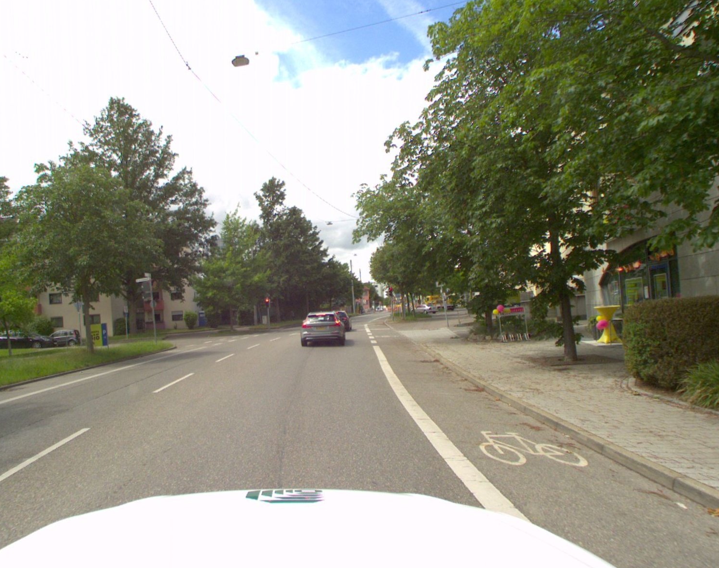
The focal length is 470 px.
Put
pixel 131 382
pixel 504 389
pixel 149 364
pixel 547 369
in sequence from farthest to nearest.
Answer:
1. pixel 149 364
2. pixel 547 369
3. pixel 131 382
4. pixel 504 389

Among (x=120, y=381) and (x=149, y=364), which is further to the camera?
(x=149, y=364)

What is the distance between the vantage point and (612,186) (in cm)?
687

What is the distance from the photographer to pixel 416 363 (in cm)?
1365

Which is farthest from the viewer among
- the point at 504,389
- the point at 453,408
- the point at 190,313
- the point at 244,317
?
the point at 244,317

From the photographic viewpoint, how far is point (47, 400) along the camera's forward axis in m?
8.42

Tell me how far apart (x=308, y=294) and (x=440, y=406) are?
60721mm

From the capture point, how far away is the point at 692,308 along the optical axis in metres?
8.25

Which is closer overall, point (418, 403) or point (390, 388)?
point (418, 403)

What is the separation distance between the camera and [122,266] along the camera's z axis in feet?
58.1

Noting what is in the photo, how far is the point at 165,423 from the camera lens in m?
6.13

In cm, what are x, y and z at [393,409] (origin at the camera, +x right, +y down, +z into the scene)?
(46, 189, 725)

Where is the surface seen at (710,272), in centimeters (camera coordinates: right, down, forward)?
(707, -19, 1117)

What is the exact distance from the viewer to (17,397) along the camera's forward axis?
9.18m

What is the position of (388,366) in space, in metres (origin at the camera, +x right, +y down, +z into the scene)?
(0.68, 2.19, 12.70)

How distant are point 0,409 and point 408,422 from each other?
754 cm

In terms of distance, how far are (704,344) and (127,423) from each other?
8.73 meters

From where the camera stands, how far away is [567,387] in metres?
9.00

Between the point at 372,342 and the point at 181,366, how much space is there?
376 inches

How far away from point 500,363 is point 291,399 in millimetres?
6628

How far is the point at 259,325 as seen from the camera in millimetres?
52825

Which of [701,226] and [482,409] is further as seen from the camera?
[482,409]

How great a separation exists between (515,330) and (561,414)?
1372cm
